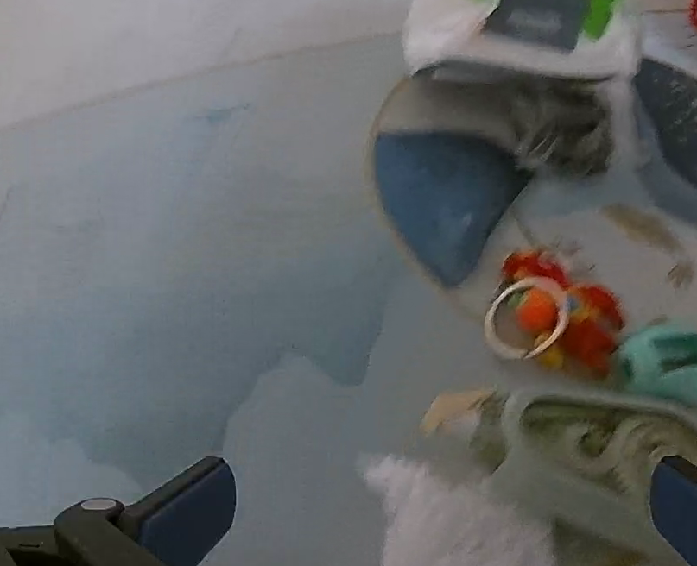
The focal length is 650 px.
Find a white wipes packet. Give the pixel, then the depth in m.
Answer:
(523, 19), 0.283 m

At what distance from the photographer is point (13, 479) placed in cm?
18.7

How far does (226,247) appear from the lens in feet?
0.82

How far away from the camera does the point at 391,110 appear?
30.6 centimetres

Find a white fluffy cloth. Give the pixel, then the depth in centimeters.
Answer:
(459, 551), 17.5 centimeters

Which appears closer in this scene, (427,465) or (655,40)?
(427,465)

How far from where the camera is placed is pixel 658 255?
249mm

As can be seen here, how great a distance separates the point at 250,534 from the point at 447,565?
5.8cm

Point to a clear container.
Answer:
[601,453]

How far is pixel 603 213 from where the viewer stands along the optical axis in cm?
26.3

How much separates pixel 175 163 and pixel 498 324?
0.16 m

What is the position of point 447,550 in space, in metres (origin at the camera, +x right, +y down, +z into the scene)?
(0.027, 0.078, 0.175)

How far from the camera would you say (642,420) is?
17.4 cm

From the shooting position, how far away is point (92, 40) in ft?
1.17

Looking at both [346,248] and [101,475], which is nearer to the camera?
[101,475]

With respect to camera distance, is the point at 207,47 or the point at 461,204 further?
the point at 207,47

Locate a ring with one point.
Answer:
(549, 316)

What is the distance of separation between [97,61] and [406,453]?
284 mm

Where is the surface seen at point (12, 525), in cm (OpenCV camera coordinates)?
(-11.1, 7.5, 17.8)

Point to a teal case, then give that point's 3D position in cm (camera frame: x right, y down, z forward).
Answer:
(670,362), at (10.5, 2.6, 19.3)

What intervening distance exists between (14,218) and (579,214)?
0.25m

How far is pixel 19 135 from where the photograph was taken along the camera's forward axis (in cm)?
30.0
